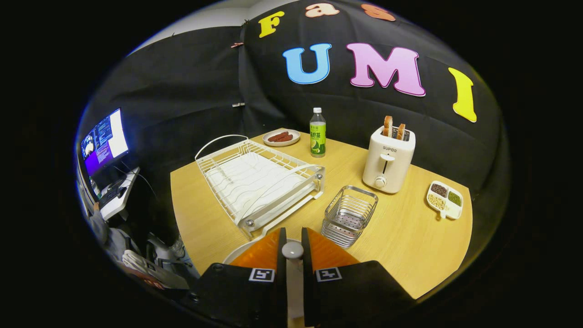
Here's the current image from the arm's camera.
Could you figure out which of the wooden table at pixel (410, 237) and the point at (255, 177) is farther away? the point at (255, 177)
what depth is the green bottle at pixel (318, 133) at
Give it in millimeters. approx. 496 millimeters
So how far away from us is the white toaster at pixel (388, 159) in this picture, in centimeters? approx. 29.6 centimeters
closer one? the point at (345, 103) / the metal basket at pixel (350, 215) the metal basket at pixel (350, 215)
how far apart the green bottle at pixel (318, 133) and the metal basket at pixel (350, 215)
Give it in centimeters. approx. 33.2 centimeters
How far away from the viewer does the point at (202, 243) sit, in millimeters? approx. 246 millimeters
